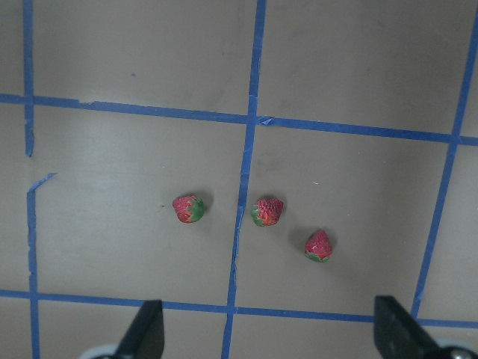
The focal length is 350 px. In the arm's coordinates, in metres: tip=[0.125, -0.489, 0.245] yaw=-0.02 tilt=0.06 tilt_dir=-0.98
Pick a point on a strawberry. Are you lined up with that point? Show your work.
Strawberry: pixel (190, 206)
Going straight down, the gripper lands at: (245, 197)
Error right in the image: about -0.061 m
Error up in the image: about -0.002 m
Image right, in the arm's axes = (cos(yaw), sin(yaw)) = (cos(-0.02), sin(-0.02)) = (1.000, -0.020)
Image up, in the arm's axes = (-sin(yaw), cos(yaw)) = (0.020, 1.000)
Move = error right * image right + error up * image up = -0.061 * (1.000, -0.020) + (-0.002) * (0.020, 1.000) = (-0.061, -0.001) m
Target = tip + move = (0.125, -0.489) + (-0.061, -0.001) = (0.064, -0.490) m
Distance to move = sqrt((-0.061)^2 + (-0.001)^2) = 0.061 m
Lined up (within 0.02 m)? 0.061 >= 0.02, so no
